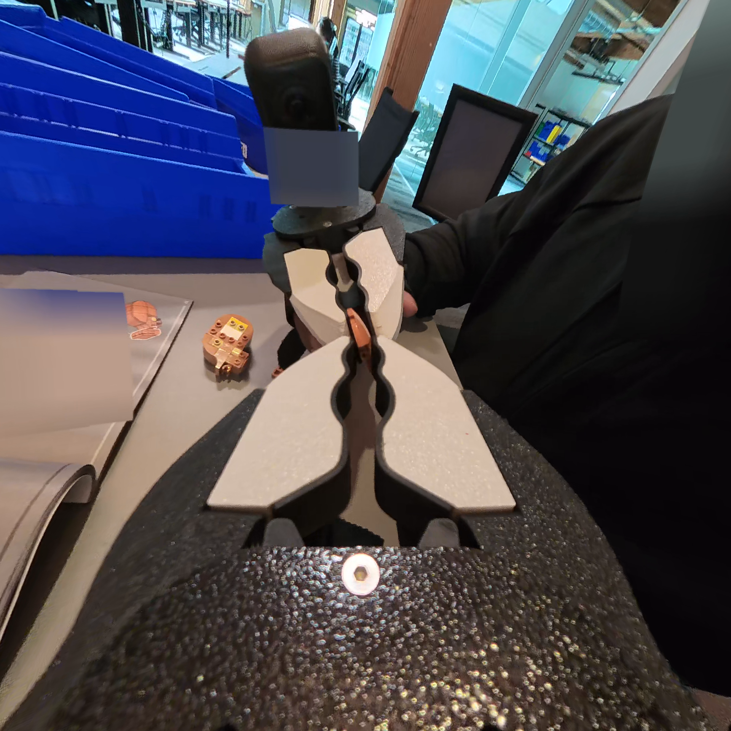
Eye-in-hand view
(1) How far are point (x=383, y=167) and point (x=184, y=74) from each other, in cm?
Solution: My estimate is 52.2 centimetres.
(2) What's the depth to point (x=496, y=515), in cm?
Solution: 6.2 centimetres, roughly.
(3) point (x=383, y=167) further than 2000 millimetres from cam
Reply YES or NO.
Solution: NO
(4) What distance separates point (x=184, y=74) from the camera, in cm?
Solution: It's 62.7 centimetres away.
